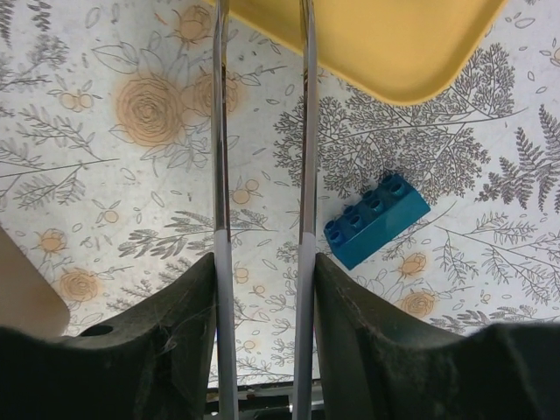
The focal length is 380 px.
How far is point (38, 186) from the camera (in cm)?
24.5
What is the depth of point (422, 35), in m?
0.216
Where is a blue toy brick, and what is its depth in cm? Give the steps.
Location: (390, 207)
Endpoints: (333, 251), (414, 189)
Size in pixels = sqrt((414 - 333)**2 + (251 - 189)**2) = 102 px
Physical size ~ 6.4 cm
Distance from the camera = focal length * physical size / size in pixels = 380 * 6.4 / 102 = 23.8 cm
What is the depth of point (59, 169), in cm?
24.1
